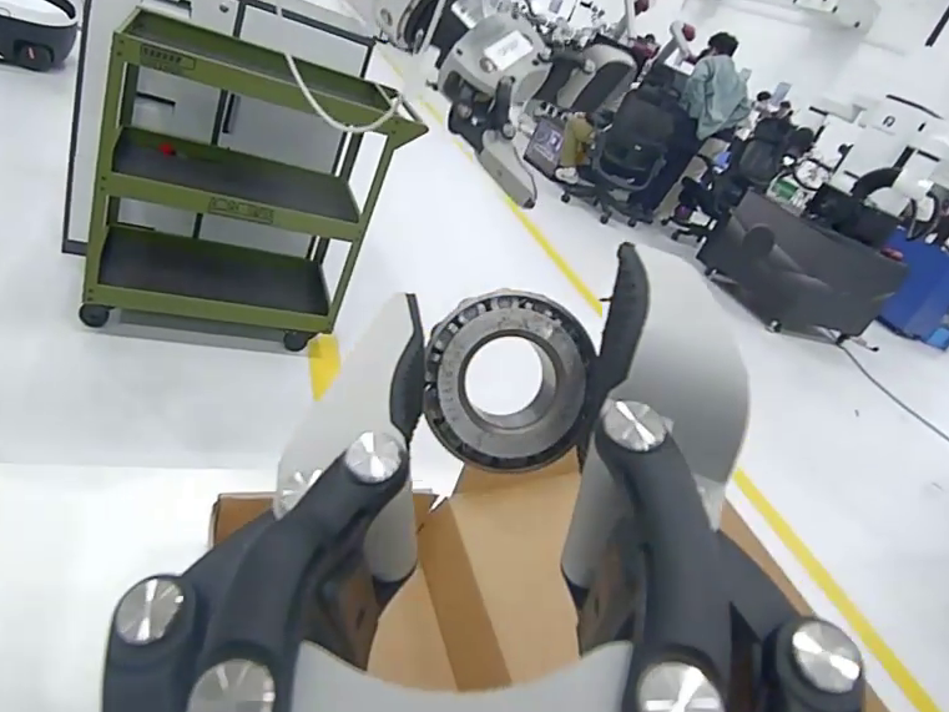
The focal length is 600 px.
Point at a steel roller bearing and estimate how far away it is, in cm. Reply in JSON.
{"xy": [505, 443], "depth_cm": 11.9}
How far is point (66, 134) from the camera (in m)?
2.319
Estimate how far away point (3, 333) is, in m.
1.397
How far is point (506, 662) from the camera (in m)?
0.470
